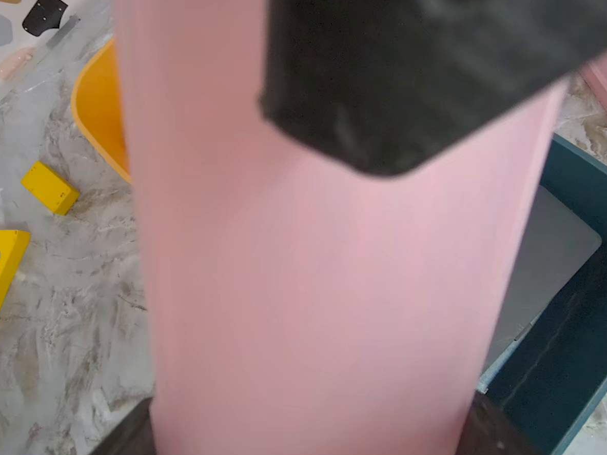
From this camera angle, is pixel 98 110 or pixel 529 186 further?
pixel 98 110

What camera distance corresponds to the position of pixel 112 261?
14.45 inches

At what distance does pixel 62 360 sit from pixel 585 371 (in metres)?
0.455

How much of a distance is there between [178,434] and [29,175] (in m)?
0.420

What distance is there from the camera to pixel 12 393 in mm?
356

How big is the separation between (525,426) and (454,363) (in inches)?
9.83

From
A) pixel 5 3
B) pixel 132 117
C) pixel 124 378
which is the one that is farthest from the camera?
pixel 5 3

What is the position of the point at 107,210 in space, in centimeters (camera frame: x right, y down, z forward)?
(-21.2, -1.8, 37.9)

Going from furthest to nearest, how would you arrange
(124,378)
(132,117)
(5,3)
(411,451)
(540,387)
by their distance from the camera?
1. (5,3)
2. (124,378)
3. (540,387)
4. (411,451)
5. (132,117)

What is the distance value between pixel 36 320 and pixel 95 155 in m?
0.174

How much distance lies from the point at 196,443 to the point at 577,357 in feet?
0.973

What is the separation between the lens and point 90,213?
382 mm

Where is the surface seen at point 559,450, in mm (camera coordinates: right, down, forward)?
(165, 134, 223)

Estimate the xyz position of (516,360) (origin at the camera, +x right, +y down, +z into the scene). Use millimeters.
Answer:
(180, 104, 290)

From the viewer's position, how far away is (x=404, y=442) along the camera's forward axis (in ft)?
0.268

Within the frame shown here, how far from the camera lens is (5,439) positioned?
347 mm

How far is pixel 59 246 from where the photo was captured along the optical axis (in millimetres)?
380

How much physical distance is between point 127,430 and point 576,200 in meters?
0.351

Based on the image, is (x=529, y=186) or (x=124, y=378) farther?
(x=124, y=378)

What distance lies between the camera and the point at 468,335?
0.074 metres

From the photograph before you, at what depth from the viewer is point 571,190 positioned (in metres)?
0.286

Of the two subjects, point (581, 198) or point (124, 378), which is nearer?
point (581, 198)

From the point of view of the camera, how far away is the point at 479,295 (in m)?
0.071
